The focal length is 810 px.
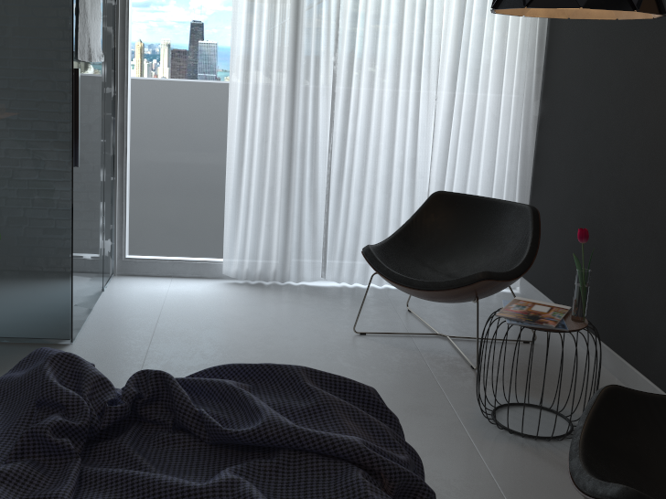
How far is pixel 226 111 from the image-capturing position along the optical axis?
478 cm

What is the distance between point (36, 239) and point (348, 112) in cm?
195

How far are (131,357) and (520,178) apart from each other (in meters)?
2.61

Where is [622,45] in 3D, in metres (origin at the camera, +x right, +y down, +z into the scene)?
(1.35, -0.96, 3.82)

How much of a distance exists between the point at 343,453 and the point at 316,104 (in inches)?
129

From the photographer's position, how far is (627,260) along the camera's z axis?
12.3ft

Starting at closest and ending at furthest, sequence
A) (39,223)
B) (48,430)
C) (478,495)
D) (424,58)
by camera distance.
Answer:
(48,430) < (478,495) < (39,223) < (424,58)

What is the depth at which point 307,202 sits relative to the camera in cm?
485

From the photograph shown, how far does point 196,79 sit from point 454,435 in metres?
2.67

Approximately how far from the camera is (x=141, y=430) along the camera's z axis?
5.91 ft

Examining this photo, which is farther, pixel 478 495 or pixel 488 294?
pixel 488 294

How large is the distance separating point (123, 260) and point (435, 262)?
1911 millimetres

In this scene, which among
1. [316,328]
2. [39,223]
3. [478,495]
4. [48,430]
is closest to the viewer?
[48,430]

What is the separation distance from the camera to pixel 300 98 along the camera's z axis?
472 cm

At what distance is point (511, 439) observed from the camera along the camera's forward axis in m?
3.12

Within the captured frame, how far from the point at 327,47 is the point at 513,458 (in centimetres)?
262

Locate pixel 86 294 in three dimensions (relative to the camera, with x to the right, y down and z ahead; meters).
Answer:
(-1.25, 0.23, 4.03)

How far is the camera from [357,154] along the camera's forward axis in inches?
191

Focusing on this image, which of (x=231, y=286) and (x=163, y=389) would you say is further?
(x=231, y=286)

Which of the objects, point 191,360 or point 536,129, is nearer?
point 191,360

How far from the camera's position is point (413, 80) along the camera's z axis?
4761mm

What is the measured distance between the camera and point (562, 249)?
448cm

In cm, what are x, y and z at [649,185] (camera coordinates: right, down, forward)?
(136, -28, 356)
